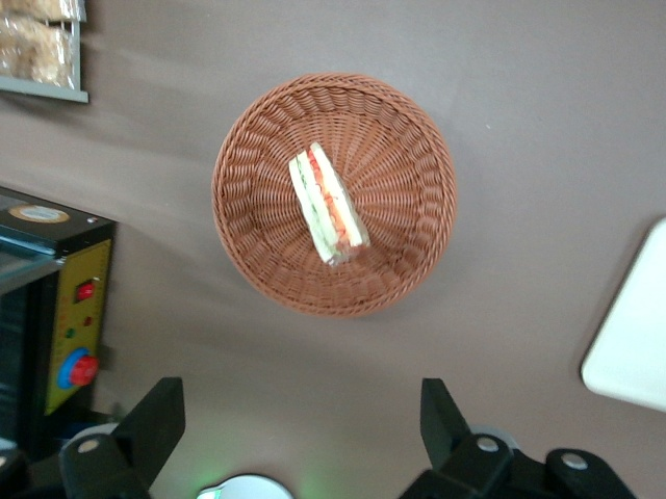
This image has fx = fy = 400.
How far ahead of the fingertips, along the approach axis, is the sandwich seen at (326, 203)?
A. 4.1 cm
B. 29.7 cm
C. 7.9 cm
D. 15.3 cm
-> B. 29.7 cm
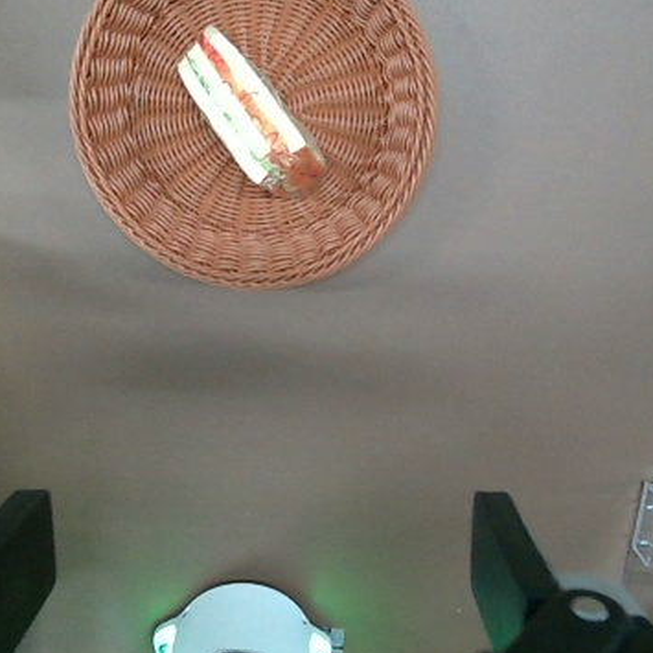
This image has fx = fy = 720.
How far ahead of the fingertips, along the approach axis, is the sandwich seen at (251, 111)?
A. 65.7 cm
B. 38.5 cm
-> B. 38.5 cm
